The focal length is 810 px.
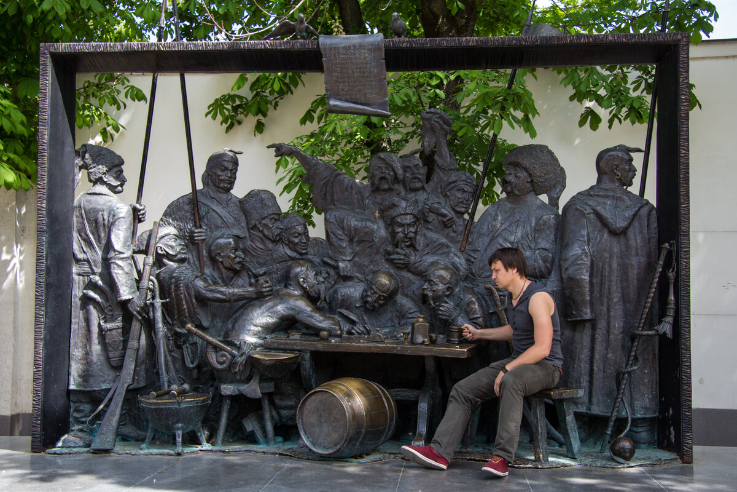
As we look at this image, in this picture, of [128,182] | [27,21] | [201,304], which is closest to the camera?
[201,304]

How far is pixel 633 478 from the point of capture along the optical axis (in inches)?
224

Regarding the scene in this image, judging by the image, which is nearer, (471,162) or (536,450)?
(536,450)

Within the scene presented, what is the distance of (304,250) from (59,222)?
6.94ft

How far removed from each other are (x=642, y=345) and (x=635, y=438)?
2.49ft

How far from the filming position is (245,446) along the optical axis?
21.3ft

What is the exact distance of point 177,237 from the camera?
23.7 ft

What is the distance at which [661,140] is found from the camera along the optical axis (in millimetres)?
6578

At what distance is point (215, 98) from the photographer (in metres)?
10.2

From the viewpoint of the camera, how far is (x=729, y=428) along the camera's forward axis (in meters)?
8.98

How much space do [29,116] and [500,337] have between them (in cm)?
639

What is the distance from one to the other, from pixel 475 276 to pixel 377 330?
1098mm

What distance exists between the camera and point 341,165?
31.0 feet

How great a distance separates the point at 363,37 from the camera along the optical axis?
21.2 feet

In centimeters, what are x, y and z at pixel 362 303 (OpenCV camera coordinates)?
(-6, 51, 711)

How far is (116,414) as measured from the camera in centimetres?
644

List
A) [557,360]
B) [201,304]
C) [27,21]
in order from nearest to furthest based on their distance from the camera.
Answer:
[557,360] → [201,304] → [27,21]

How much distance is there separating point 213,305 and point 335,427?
185 centimetres

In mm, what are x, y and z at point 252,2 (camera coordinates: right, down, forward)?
(-1409, -2949, 9781)

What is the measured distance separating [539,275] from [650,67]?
12.1ft

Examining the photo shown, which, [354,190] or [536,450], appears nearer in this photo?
[536,450]

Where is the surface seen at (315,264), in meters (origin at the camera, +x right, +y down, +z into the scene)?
(-0.49, 0.17, 7.42)

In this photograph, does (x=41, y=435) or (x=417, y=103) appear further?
(x=417, y=103)
